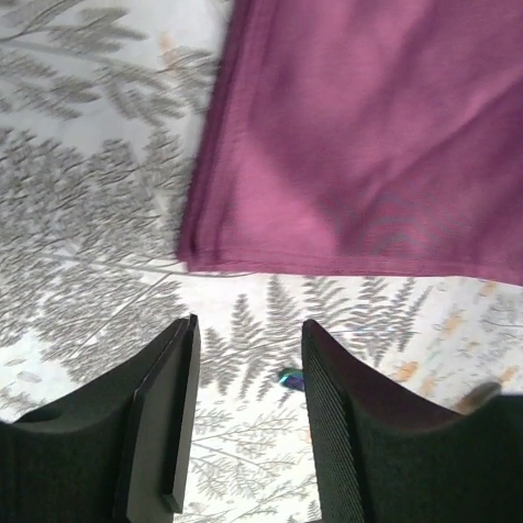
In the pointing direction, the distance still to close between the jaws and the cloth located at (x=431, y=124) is 0.094 m.
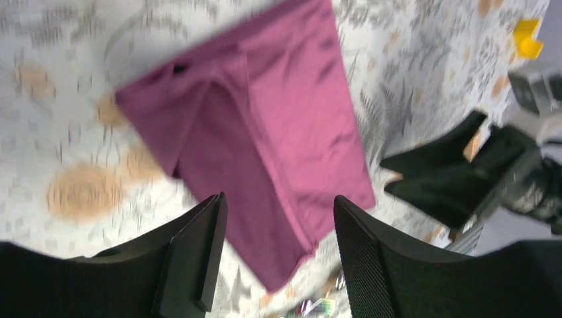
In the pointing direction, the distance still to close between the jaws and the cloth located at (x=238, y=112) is 0.080 m.
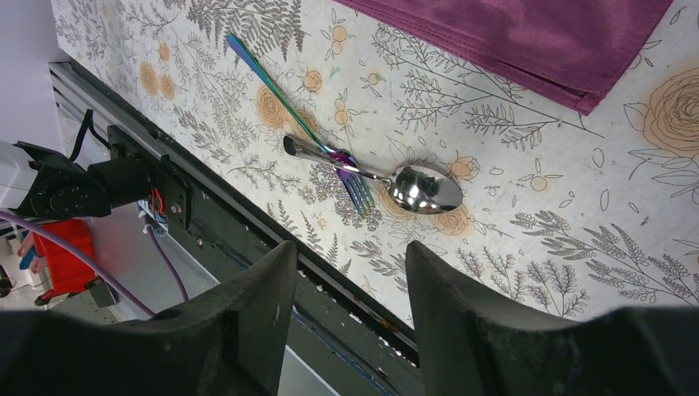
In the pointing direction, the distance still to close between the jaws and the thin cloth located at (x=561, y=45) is 0.101 m.
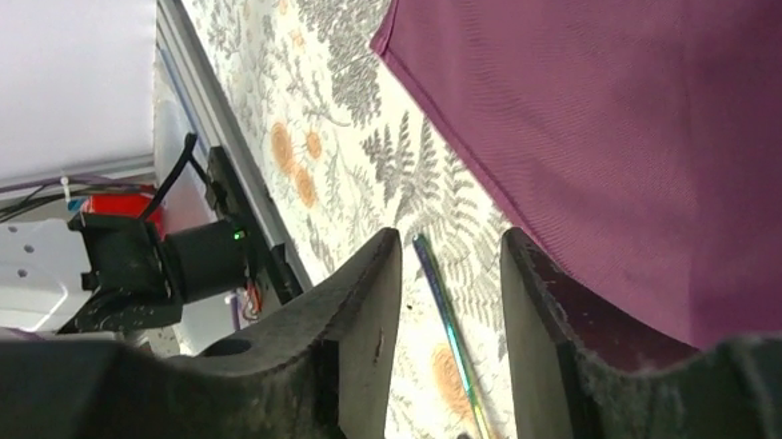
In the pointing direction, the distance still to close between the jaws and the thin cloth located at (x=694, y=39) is 0.050 m.
